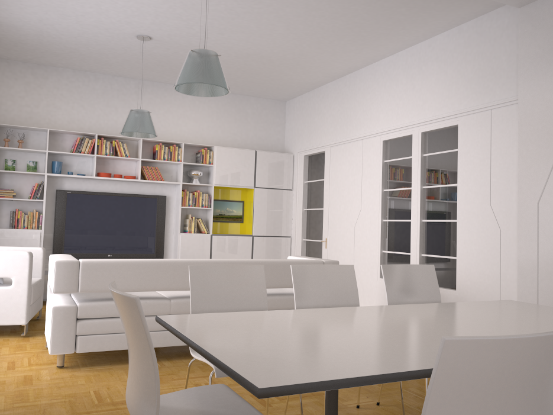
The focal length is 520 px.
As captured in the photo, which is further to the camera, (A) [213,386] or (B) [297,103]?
(B) [297,103]

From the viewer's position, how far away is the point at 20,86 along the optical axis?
7.79 m

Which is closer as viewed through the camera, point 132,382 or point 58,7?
point 132,382

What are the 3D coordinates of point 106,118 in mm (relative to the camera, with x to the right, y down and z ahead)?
(-2707, -1420, 8315)

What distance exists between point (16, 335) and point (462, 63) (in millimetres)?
5519

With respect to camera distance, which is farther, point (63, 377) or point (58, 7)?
point (58, 7)

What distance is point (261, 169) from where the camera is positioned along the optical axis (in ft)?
29.7

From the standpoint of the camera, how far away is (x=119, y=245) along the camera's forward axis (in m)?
8.21

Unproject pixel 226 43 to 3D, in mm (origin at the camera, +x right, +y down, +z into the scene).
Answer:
(-648, -2111, 6712)

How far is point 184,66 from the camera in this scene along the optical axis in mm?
4141

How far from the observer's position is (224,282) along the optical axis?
3.11 meters

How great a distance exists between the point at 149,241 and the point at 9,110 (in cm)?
283

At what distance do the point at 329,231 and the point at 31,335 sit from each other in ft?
14.6

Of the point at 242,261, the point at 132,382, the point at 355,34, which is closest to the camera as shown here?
the point at 132,382

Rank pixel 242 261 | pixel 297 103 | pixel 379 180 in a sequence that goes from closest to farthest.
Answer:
pixel 242 261 → pixel 379 180 → pixel 297 103

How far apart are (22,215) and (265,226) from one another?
12.4 feet

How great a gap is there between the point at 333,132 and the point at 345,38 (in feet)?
6.55

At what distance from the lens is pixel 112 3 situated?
5586 millimetres

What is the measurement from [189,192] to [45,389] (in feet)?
16.9

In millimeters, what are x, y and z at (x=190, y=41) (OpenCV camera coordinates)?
(-1105, -2127, 6668)

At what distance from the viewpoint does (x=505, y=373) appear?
1258 millimetres

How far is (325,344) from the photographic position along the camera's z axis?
2009mm

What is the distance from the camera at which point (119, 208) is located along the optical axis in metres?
8.22
